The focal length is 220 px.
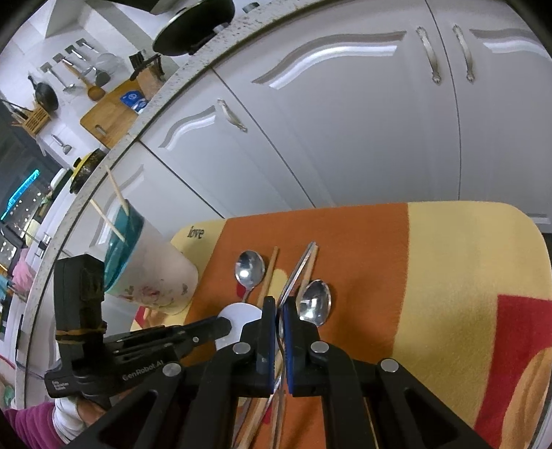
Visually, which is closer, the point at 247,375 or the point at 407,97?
the point at 247,375

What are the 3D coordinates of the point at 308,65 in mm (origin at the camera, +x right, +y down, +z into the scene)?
(60, -301, 340)

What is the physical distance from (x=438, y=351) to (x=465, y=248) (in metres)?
0.09

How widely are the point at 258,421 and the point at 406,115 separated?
516 mm

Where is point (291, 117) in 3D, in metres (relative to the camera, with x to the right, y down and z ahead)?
(0.034, -0.241, 0.458)

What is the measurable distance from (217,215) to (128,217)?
0.75m

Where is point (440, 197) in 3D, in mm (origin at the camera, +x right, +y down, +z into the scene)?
(426, -81, 465)

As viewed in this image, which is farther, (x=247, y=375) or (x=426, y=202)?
(x=426, y=202)

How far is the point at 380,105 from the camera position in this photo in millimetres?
354

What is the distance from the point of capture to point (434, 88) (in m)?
0.27

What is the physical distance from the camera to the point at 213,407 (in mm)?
47

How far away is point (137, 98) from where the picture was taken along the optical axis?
2.679ft

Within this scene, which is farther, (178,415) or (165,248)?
(165,248)

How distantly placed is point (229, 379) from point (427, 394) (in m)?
0.07

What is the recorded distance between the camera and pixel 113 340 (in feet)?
0.47

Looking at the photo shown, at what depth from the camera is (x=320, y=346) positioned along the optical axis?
0.256 feet

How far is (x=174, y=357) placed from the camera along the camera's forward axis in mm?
127

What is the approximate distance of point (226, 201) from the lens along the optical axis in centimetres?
87.1

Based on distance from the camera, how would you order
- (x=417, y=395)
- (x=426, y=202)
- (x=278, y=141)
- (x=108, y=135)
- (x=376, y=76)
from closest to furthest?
(x=417, y=395) < (x=426, y=202) < (x=376, y=76) < (x=278, y=141) < (x=108, y=135)

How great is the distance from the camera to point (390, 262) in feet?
0.57

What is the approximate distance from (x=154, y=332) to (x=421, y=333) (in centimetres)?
23.9

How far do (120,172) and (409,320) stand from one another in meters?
0.84

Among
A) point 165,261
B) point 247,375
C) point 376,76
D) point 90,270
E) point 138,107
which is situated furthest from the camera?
point 138,107
